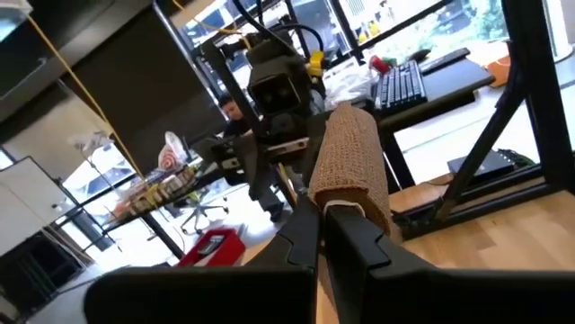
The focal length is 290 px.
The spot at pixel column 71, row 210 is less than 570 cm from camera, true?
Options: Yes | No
Yes
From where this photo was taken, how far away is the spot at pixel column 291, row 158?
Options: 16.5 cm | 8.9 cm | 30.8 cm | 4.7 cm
30.8 cm
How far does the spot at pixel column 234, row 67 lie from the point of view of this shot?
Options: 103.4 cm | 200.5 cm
103.4 cm
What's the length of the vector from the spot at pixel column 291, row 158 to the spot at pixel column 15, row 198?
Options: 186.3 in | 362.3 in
186.3 in
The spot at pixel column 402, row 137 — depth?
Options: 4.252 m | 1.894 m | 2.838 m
2.838 m
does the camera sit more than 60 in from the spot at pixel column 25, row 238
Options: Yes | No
Yes
